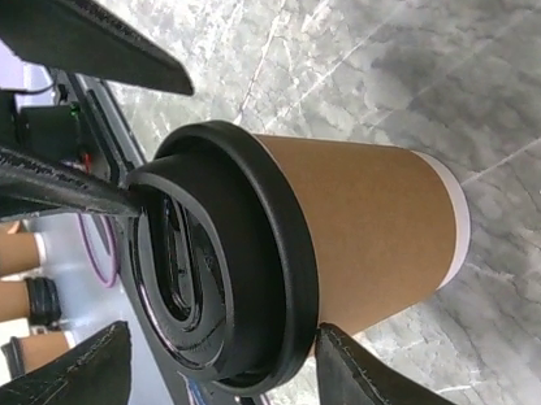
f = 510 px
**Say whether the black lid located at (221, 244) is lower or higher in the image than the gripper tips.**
higher

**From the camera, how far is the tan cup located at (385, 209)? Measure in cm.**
16.0

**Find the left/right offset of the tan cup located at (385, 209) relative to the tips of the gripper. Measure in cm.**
5.0 to the right

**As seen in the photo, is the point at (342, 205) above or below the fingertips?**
above

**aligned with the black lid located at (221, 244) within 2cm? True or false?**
false

